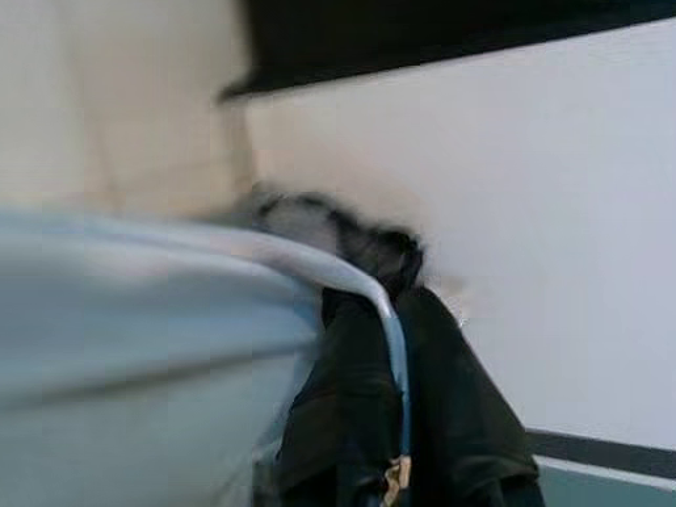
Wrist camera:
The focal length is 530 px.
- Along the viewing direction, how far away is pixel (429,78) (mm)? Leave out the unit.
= 968
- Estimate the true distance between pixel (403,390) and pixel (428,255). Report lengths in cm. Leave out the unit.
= 101.2
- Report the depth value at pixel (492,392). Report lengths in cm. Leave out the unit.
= 7.4
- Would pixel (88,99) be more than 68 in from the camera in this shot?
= no
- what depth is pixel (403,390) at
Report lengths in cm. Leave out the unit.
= 7.3
